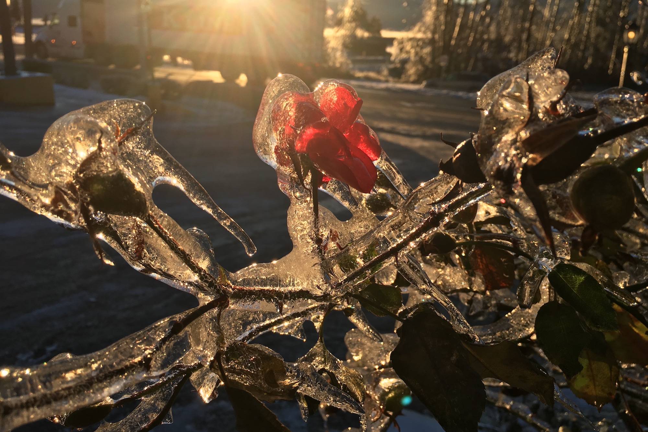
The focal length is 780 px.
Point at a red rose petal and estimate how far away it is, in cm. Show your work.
Position in the image: (337, 156)
Endpoints: (303, 131), (374, 184)
Apparent span = sqrt((374 - 303)^2 + (184 - 131)^2) = 89 px
True span: about 4.1 cm
Distance from the camera = focal length * true span / apparent span = 780 * 4.1 / 89 = 35.9 cm
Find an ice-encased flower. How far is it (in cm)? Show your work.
Position in the image: (327, 133)
Endpoints: (279, 96), (376, 172)
Apparent span = sqrt((376 - 279)^2 + (172 - 96)^2) = 123 px
True span: about 6.0 cm
Distance from the camera = focal length * true span / apparent span = 780 * 6.0 / 123 = 38.0 cm
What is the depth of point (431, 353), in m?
0.390
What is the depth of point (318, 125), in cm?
36.6
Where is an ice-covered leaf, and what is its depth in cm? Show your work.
Position in the image: (511, 368)
Endpoints: (464, 343), (552, 391)
Apparent span = sqrt((552 - 464)^2 + (391 - 343)^2) = 100 px
True span: about 5.3 cm
Distance from the camera = focal length * true span / apparent span = 780 * 5.3 / 100 = 41.3 cm
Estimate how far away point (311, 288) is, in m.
0.402
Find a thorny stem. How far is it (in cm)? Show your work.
Position in the image: (411, 236)
Endpoints: (335, 284), (490, 185)
Apparent span = sqrt((490 - 335)^2 + (284 - 185)^2) = 184 px
True span: about 8.7 cm
Distance from the camera = focal length * true span / apparent span = 780 * 8.7 / 184 = 36.9 cm
